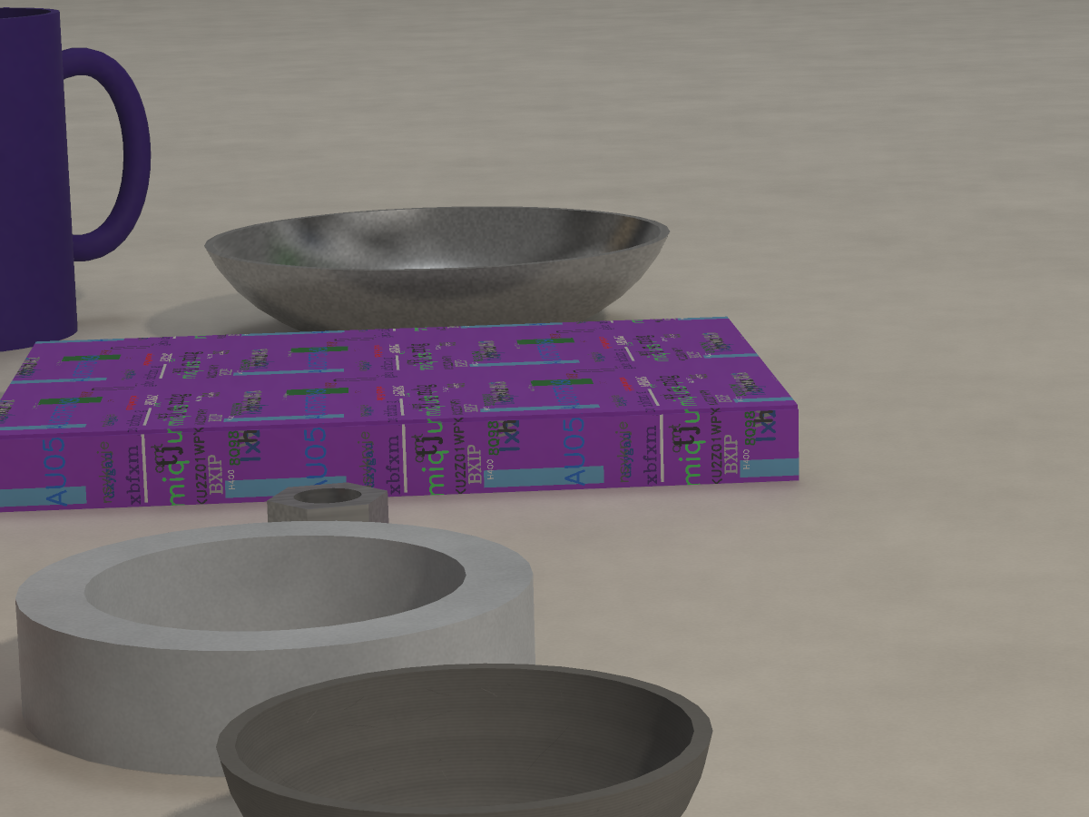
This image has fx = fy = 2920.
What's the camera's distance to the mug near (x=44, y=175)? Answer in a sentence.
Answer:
The mug near (x=44, y=175) has a depth from the camera of 100.5 cm.
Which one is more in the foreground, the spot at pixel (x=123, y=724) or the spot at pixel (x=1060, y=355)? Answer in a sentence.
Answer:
Between the spot at pixel (x=123, y=724) and the spot at pixel (x=1060, y=355), the lens is nearest to the spot at pixel (x=123, y=724).
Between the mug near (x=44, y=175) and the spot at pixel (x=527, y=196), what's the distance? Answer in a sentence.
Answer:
The direct distance between the mug near (x=44, y=175) and the spot at pixel (x=527, y=196) works out to 41.8 cm.
